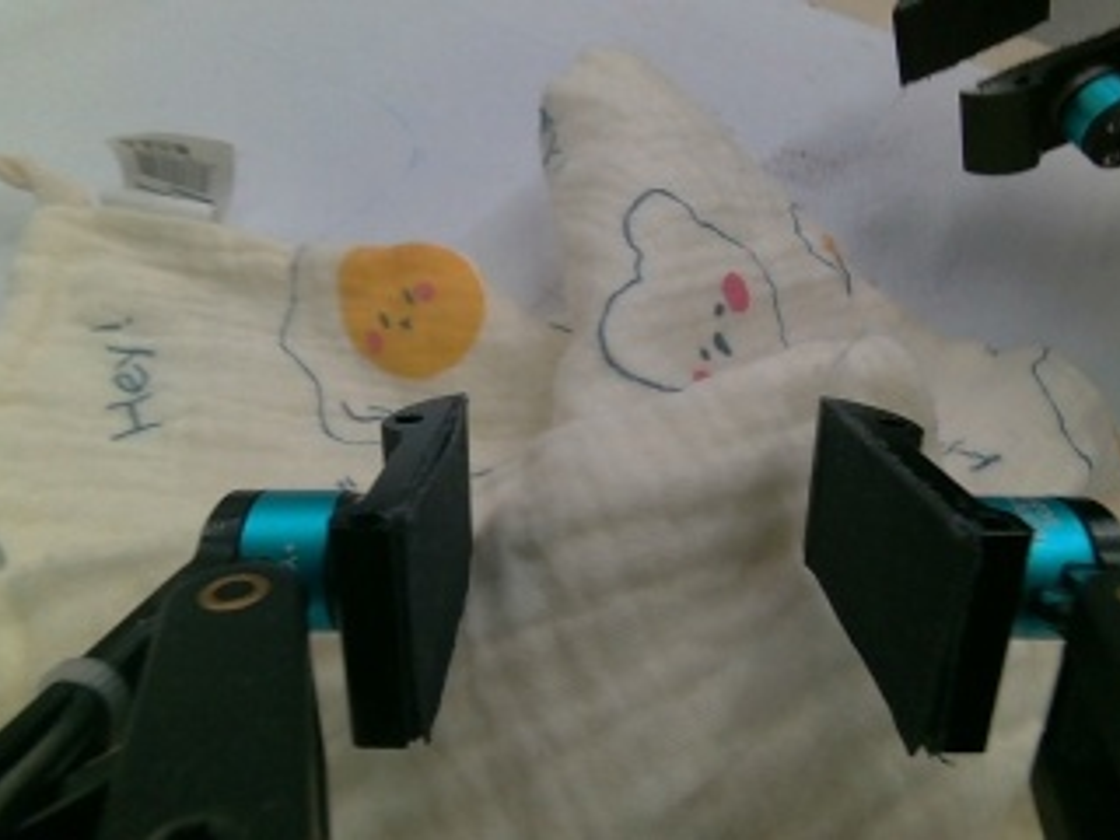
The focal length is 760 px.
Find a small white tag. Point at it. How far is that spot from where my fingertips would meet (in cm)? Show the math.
Where the fingertips would meet: pixel (632, 470), depth ≈ 11.4 cm
Small white tag: pixel (176, 166), depth ≈ 19.4 cm
Forward = object depth − fingertip depth = 19.4 − 11.4 = 8.0 cm
Right of the fingertips ≈ -11.0 cm
Down from the fingertips ≈ -7.3 cm
Straight-line distance = √(forward² + right² + down²) = √(8.0² + (-11.0)² + (-7.3)²) = 15.4 cm
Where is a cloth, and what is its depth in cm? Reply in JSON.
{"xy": [204, 358], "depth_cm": 17.3}
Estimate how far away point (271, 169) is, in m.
0.218
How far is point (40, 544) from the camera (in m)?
0.140
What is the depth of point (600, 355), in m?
0.131
